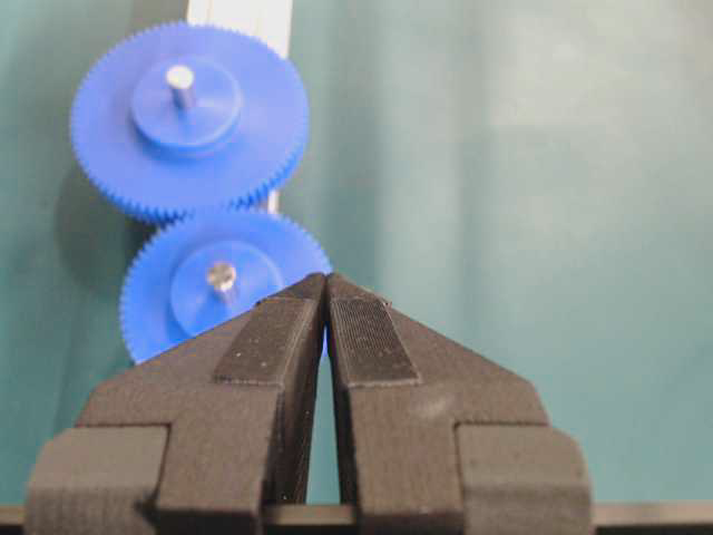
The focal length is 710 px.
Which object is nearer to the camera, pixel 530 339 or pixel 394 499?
pixel 394 499

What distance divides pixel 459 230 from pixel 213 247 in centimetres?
14.5

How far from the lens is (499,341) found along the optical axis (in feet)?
1.214

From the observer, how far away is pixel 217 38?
15.05 inches

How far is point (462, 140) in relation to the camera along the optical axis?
0.420 m

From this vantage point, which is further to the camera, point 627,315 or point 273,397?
point 627,315

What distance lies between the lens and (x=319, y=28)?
0.448 metres

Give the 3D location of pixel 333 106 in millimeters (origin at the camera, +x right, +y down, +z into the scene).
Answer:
(-6, -94, 427)

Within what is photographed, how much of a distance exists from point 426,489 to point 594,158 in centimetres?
37.0

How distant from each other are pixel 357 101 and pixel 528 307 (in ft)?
0.522

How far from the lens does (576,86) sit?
0.436 meters

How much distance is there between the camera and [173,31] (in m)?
0.386

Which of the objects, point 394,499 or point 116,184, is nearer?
point 394,499

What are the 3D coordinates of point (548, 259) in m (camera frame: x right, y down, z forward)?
(0.114, -0.002, 0.393)

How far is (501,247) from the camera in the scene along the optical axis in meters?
0.395

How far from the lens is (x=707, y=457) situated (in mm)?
343

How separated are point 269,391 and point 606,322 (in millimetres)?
320

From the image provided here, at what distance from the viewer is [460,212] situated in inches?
15.86

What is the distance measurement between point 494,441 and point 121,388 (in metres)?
0.049

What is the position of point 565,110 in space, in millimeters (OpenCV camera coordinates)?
(134, -92, 429)

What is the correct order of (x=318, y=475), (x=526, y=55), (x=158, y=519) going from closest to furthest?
(x=158, y=519) → (x=318, y=475) → (x=526, y=55)

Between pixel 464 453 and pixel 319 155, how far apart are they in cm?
34.2

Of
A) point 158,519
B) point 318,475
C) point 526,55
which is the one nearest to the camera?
point 158,519
